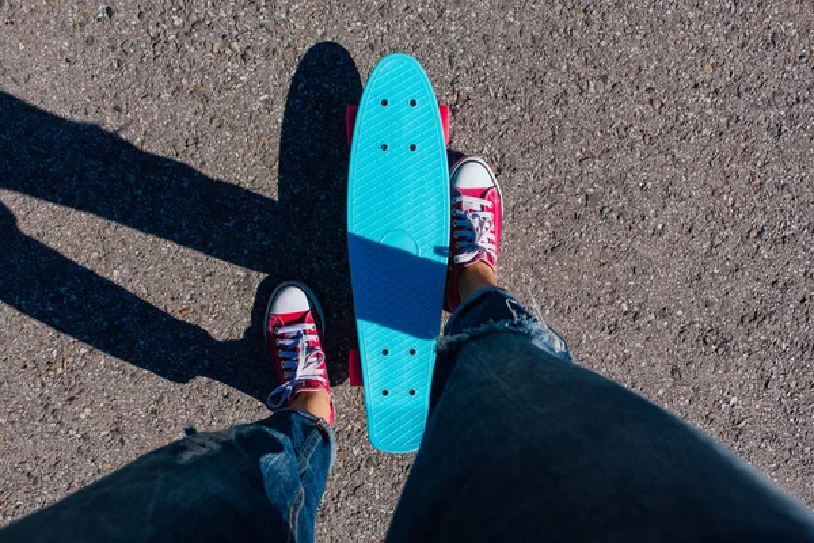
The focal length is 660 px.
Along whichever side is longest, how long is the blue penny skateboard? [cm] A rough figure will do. about 56 centimeters
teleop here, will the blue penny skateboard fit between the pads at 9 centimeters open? no
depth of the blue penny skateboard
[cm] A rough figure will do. about 93 centimeters
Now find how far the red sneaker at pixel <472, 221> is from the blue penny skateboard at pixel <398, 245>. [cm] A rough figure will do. about 12 centimeters
